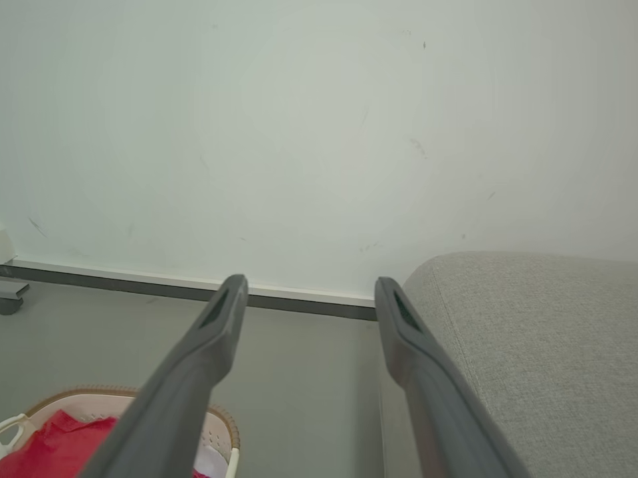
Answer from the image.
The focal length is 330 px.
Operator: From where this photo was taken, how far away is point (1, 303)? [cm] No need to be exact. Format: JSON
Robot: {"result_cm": 73}
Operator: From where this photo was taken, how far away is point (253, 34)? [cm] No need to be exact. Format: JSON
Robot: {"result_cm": 58}
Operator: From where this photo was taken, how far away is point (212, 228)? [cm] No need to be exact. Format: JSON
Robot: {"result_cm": 75}
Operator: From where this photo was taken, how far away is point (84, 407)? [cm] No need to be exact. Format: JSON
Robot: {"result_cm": 44}
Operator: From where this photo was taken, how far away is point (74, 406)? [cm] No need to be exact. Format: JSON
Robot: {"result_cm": 43}
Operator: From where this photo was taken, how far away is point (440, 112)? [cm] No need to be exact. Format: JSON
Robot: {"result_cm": 59}
